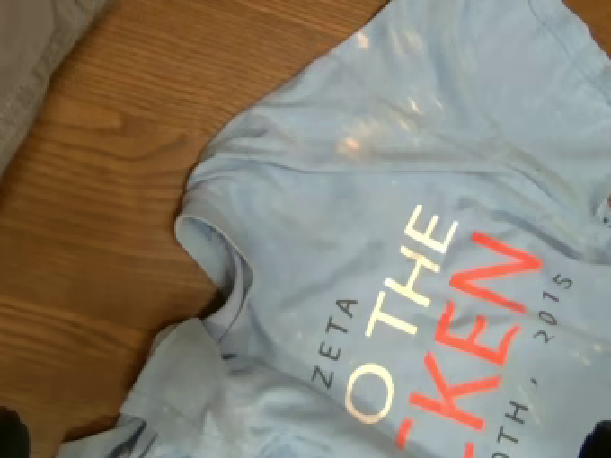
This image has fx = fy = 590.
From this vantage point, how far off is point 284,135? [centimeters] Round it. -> 37 cm
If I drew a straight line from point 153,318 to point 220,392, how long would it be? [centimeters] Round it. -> 6 cm
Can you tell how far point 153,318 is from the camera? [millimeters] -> 357 mm
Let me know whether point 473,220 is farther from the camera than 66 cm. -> no
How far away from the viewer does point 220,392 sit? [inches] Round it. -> 13 in
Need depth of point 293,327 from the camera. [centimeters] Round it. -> 37 cm
